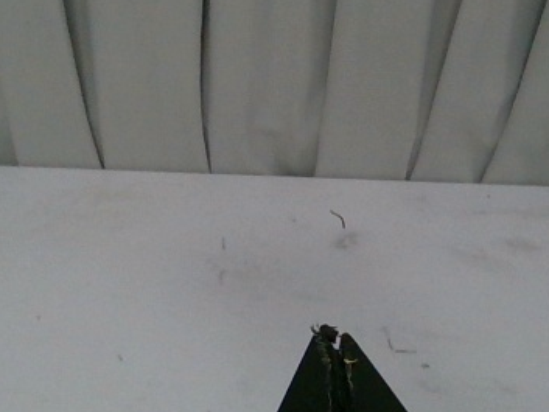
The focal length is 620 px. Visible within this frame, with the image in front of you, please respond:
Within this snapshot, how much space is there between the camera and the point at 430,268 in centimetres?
57.7

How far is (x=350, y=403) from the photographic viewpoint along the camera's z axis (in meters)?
0.081

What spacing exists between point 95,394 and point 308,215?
29.3cm

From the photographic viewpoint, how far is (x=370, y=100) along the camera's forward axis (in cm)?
63.8

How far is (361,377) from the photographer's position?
8.6 cm

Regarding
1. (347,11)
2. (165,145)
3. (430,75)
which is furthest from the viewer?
(165,145)

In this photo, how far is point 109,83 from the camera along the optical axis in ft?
2.058

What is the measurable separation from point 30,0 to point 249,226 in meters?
0.297

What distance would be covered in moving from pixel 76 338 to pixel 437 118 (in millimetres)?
418

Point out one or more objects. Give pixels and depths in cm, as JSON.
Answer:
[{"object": "table", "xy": [3, 333], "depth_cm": 48.2}]

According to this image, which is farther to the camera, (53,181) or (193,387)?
(53,181)

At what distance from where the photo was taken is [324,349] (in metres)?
0.093

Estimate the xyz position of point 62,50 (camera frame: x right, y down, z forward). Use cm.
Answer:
(-20.7, -15.2, 60.3)

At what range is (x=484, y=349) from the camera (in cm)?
49.0

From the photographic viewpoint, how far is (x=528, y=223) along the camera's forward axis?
0.650 metres

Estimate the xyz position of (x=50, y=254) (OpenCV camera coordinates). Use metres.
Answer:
(-0.207, 0.045, 0.572)

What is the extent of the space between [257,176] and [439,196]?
0.672 feet

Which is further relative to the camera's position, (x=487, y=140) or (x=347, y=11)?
(x=487, y=140)
